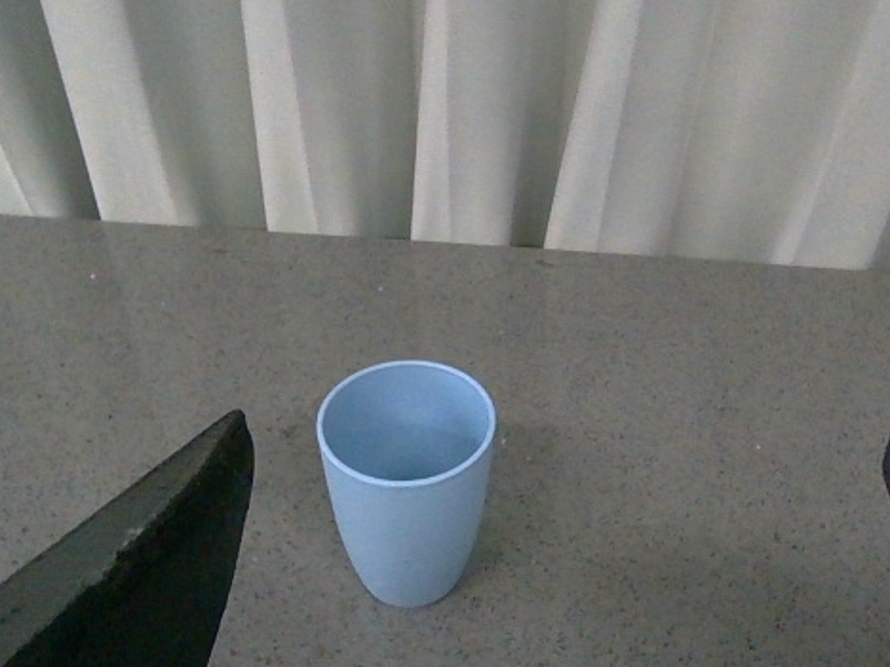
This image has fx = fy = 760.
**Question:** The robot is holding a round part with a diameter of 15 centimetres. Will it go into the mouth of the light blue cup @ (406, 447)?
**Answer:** no

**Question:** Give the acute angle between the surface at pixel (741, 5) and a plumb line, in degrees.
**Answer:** 2°

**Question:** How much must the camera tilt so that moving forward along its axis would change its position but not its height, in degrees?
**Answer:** 36°

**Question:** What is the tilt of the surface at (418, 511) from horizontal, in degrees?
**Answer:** 82°

